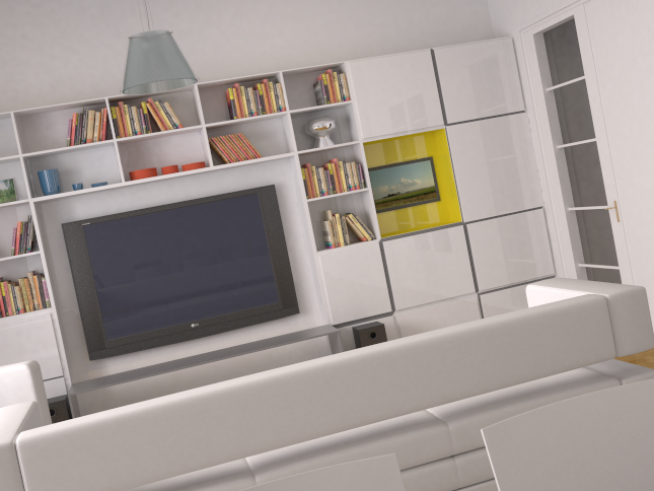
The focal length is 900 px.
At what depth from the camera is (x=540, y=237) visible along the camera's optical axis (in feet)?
24.9

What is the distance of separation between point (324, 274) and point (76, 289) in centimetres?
190

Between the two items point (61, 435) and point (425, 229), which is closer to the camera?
point (61, 435)

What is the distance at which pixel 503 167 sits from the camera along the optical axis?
7.50 meters

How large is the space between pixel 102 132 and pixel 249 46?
4.66 feet

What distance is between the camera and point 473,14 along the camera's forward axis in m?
7.83

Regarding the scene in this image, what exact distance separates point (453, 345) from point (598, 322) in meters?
0.62

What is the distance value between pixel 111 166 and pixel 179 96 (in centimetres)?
77

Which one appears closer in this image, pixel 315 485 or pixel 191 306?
pixel 315 485

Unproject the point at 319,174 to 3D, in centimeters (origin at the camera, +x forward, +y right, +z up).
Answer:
(724, -5, 57)

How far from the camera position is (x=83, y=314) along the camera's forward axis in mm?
7022

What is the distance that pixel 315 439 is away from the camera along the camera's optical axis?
3.53 m

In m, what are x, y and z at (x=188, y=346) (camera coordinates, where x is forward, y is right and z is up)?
(7.27, -1.10, -0.80)

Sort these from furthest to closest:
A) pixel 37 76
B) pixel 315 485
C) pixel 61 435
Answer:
pixel 37 76 → pixel 61 435 → pixel 315 485

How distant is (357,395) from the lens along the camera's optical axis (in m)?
3.32

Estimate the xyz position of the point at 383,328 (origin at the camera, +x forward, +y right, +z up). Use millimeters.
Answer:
(6949, 441, -638)

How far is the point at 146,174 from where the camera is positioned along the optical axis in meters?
6.95

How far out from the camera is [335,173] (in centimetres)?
727

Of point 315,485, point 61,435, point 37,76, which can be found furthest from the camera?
point 37,76

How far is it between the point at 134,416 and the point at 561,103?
5253 millimetres

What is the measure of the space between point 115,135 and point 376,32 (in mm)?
2376

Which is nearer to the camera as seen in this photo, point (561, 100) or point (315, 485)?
point (315, 485)

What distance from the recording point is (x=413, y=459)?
338cm
